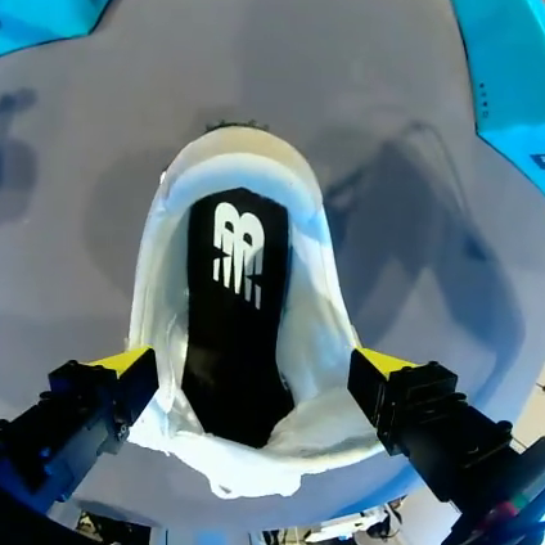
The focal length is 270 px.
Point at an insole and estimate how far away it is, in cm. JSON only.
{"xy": [234, 361], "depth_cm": 15.4}
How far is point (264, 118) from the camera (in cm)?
18.1
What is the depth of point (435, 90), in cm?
19.7
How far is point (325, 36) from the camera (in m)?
0.174
